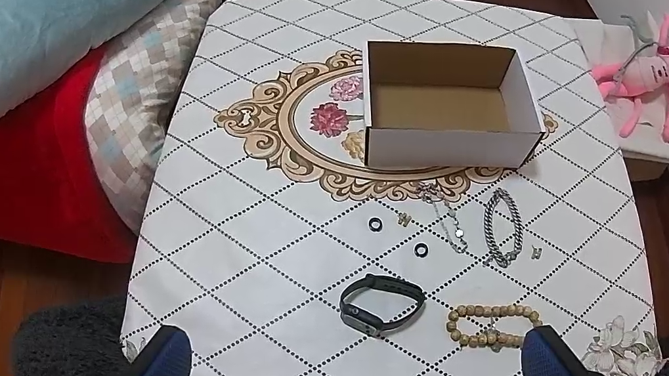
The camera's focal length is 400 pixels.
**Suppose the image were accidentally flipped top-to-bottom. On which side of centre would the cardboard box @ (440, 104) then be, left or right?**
right

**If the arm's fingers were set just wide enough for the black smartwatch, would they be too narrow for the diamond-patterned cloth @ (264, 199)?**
yes

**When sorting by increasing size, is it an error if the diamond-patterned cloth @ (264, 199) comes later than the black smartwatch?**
no

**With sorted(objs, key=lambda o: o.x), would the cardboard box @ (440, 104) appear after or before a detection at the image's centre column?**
after

